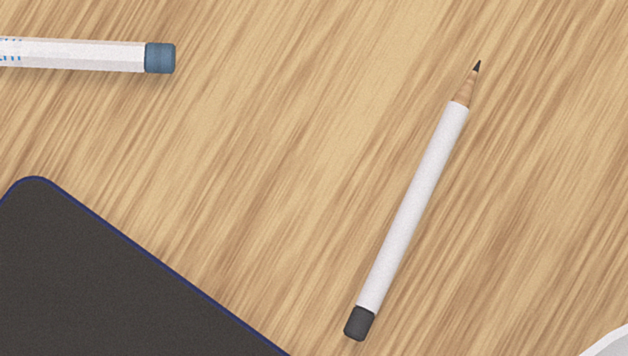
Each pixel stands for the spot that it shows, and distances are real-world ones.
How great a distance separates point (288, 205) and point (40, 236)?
0.088 m

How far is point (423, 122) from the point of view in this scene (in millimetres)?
908

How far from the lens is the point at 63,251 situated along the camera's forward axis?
891 mm

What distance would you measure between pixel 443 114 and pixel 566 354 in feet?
0.310

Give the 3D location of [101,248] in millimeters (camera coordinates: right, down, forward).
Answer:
(-74, 24, 891)

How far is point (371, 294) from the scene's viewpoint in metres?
0.888

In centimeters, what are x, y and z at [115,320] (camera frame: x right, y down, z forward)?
(-6.9, 4.9, 88.6)

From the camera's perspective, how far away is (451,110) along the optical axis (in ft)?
2.954

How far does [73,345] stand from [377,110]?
5.36 inches

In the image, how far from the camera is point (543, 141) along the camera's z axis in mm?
906

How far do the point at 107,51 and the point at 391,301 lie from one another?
0.134 meters

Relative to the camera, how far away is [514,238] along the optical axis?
900 mm

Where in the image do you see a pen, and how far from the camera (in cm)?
[410, 211], 89.3 cm

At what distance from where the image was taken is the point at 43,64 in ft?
2.970

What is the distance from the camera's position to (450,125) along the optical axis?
0.899 meters
